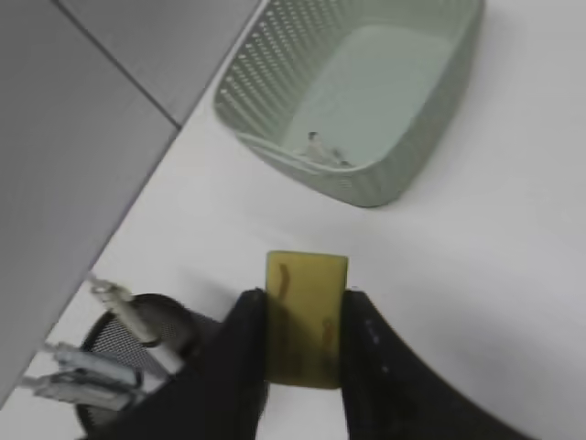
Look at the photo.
Query: Taking 20 centimetres as the threshold, is the eraser seen at (x=307, y=316) beyond it from the camera?
[A] Yes
[B] No
Result: [B]
Query: Tell me the distance between the camera and the surface at (x=442, y=227).
[A] 18.3 centimetres
[B] 33.1 centimetres
Result: [B]
Query: What's the z-distance of the surface at (x=168, y=65) from the camera?
[A] 43.1 centimetres
[B] 29.5 centimetres
Result: [A]
Query: Report the depth value at the surface at (x=371, y=97).
[A] 39.7 centimetres
[B] 78.3 centimetres
Result: [A]
